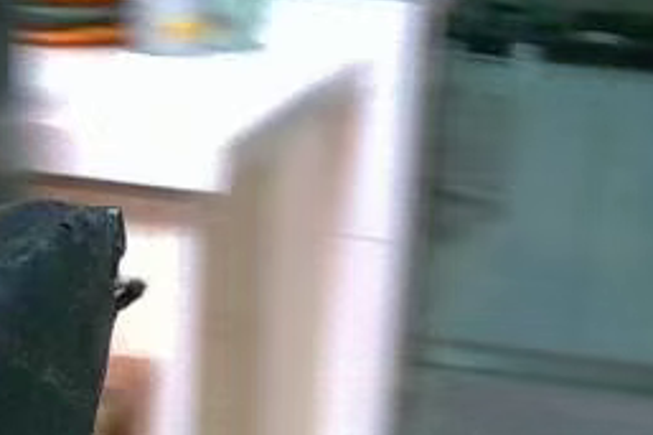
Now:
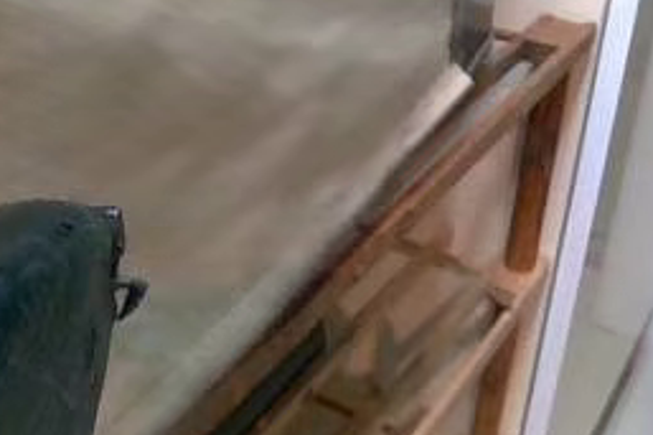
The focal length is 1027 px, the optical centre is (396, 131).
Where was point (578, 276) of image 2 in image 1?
out of view
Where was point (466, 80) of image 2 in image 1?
out of view
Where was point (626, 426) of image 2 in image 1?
out of view
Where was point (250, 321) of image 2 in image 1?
out of view
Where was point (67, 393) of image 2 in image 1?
on the gripper
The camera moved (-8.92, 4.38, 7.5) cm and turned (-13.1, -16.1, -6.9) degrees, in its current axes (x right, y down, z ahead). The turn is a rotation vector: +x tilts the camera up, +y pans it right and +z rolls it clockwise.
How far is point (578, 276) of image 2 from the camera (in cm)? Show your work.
Match in image 1: out of view, so can't triangulate
Depth by eye ≈ 74.0 cm
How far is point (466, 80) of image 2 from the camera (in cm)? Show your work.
Match in image 1: out of view, so can't triangulate
Depth by eye ≈ 49.9 cm
